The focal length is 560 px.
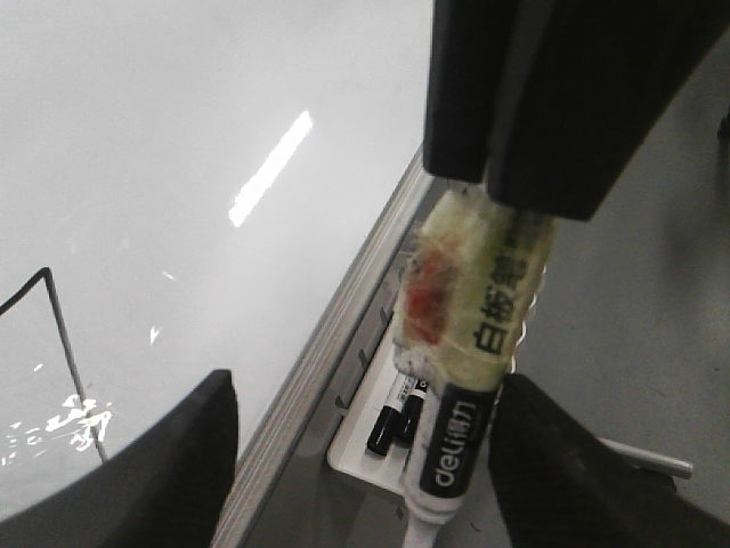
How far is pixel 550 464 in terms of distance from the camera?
0.10 m

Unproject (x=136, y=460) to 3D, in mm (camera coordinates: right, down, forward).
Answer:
(-40, 36, 98)

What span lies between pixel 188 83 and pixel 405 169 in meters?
0.14

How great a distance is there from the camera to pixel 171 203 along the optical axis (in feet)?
0.87

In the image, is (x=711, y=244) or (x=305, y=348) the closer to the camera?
(x=305, y=348)

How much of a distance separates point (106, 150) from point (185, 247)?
55 mm

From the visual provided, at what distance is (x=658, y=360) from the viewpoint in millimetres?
1169

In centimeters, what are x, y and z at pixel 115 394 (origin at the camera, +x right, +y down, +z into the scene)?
(-10.0, 5.7, 22.8)

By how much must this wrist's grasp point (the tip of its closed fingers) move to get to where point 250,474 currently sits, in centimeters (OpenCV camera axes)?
(-5.0, 6.3, 12.9)

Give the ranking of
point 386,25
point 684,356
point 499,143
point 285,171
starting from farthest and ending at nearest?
point 684,356 → point 386,25 → point 285,171 → point 499,143

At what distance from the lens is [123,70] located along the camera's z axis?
270 mm

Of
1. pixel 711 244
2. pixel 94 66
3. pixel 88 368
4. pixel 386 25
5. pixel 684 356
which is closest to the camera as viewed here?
pixel 88 368

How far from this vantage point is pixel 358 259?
0.31 metres

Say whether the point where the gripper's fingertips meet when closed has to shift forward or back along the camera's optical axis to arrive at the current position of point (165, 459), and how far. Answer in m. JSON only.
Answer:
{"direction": "back", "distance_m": 0.017}

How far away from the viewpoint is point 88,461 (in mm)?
216

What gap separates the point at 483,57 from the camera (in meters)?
0.10

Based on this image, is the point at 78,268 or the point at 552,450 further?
the point at 78,268

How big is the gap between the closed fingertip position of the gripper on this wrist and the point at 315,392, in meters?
0.16

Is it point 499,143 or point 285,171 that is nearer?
point 499,143

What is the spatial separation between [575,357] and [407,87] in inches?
38.99

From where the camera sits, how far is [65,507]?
3.35 inches

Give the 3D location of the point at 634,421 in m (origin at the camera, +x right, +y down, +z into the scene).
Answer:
(0.520, 0.329, 1.096)

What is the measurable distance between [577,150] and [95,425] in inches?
8.14

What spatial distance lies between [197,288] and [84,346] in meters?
0.05

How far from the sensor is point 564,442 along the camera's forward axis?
4.05 inches

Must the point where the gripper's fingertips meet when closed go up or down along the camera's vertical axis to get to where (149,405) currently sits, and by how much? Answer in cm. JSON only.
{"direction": "down", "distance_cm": 3.1}

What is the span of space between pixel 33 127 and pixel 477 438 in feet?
0.74
